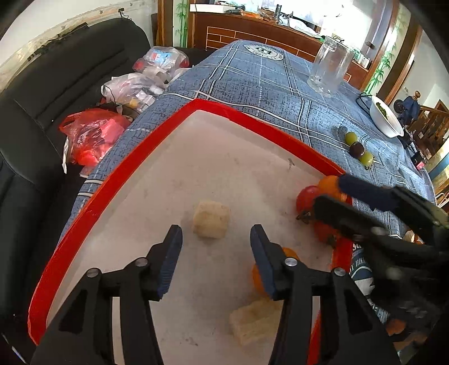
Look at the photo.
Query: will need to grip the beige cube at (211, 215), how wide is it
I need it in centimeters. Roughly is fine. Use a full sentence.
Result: To grasp the beige cube at (211, 215), the gripper must open about 3 centimeters.
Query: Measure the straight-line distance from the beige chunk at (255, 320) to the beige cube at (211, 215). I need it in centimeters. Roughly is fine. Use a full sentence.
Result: The distance of the beige chunk at (255, 320) from the beige cube at (211, 215) is about 8 centimeters.
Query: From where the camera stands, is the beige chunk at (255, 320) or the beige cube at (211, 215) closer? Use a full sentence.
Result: Depth-wise, of the beige chunk at (255, 320) and the beige cube at (211, 215), the nearer is the beige chunk.
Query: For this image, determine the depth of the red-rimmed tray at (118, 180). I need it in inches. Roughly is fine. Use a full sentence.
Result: Looking through the camera, the red-rimmed tray at (118, 180) is about 5 inches away.
